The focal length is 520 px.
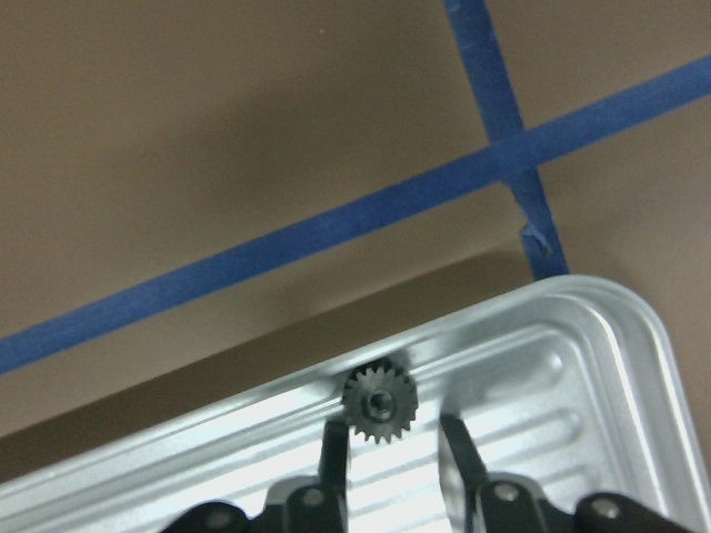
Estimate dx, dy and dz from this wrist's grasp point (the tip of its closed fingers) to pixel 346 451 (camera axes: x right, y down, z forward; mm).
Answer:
(-15, -8, -23)

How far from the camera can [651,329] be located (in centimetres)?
14.5

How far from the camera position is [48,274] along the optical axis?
14.9 cm

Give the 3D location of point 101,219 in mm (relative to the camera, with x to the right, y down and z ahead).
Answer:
(-72, -13, 145)

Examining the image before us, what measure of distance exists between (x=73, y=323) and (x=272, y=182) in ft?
0.238

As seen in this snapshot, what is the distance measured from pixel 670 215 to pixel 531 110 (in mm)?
50

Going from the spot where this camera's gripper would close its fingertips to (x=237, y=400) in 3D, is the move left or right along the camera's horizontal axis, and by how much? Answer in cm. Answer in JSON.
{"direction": "left", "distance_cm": 4.7}

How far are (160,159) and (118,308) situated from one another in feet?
0.148

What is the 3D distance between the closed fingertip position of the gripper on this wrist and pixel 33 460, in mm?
113

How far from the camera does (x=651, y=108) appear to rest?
0.139m

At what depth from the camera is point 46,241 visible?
5.77 inches

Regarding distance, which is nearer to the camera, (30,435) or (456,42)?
(456,42)

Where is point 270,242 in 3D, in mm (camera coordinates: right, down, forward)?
(-25, -7, 147)

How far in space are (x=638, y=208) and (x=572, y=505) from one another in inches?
3.71

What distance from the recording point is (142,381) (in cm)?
15.5

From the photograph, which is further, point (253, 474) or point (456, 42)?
point (253, 474)

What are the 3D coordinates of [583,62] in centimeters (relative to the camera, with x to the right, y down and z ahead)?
(6.0, -5.4, 13.7)

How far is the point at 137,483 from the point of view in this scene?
0.160 m

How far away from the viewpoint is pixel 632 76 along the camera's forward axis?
0.451 ft

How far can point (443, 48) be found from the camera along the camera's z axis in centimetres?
13.6

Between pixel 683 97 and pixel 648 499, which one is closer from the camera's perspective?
pixel 683 97

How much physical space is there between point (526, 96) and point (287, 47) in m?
0.065

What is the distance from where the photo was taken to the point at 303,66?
137 mm
